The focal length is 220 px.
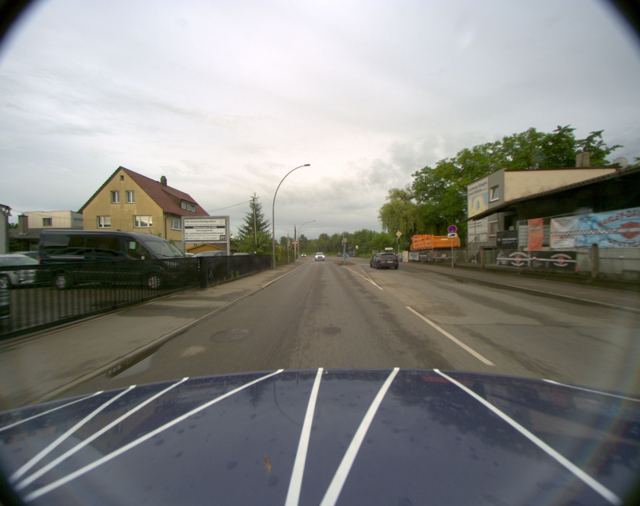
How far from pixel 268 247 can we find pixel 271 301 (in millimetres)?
14430

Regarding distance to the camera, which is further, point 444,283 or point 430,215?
point 430,215

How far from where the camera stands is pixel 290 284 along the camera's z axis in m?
11.9

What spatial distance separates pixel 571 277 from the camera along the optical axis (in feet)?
32.7

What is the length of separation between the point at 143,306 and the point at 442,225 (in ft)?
143

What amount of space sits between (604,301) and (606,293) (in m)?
1.58

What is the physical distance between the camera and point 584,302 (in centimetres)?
686

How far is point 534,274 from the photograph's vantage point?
1181 cm

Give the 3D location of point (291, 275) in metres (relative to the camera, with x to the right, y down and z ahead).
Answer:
(-2.23, 1.51, 17.00)

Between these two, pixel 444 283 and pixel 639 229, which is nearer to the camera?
pixel 639 229

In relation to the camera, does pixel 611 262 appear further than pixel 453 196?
No

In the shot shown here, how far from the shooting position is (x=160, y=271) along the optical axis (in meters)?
7.38

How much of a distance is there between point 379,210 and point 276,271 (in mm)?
23133

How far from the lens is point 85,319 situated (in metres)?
5.66

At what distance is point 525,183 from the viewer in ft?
61.8

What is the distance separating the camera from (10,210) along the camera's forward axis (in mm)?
18375

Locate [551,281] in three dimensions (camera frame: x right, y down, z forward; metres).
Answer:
(9.95, 1.12, 9.69)

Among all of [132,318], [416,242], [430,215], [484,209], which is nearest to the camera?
[132,318]

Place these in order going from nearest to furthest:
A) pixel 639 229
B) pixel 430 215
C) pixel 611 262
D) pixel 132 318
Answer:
1. pixel 132 318
2. pixel 639 229
3. pixel 611 262
4. pixel 430 215

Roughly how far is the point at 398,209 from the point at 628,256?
2596 centimetres

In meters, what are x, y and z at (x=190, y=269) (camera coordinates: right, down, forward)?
(-5.20, 0.57, 8.94)

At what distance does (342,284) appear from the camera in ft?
37.9

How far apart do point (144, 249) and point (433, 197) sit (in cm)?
4119
